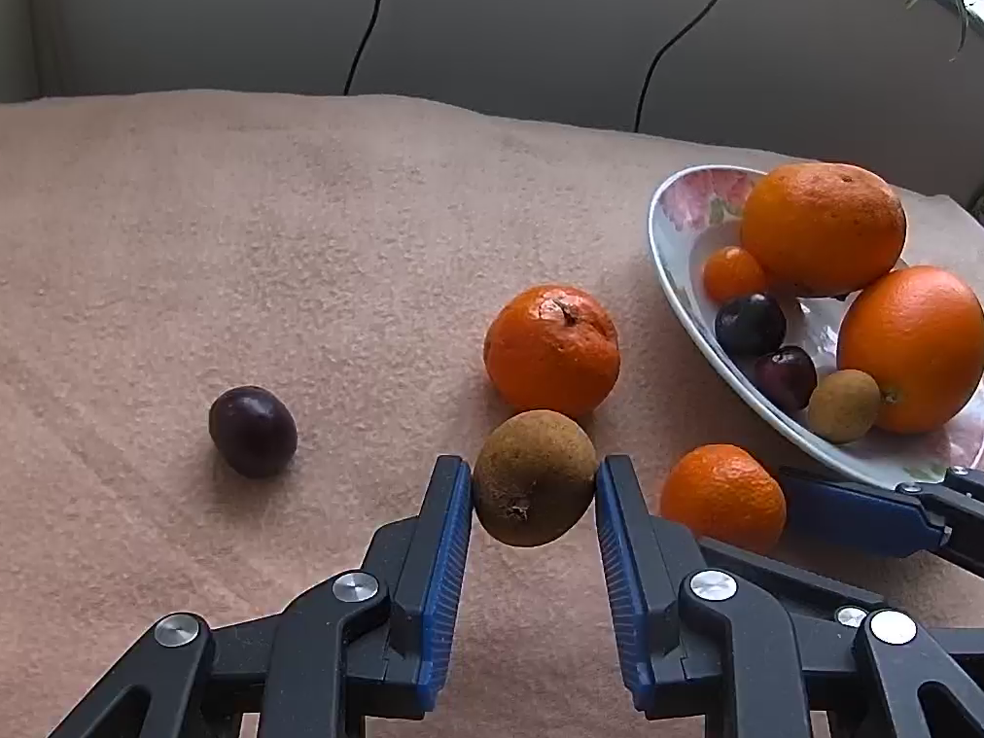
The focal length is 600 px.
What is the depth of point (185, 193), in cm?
20.2
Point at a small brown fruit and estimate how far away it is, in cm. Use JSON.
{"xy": [533, 488], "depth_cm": 11.6}
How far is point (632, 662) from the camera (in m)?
0.072
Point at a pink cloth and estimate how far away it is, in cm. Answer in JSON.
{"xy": [156, 276], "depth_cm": 17.4}
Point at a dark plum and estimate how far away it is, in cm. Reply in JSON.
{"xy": [252, 431], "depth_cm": 13.6}
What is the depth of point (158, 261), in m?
0.178
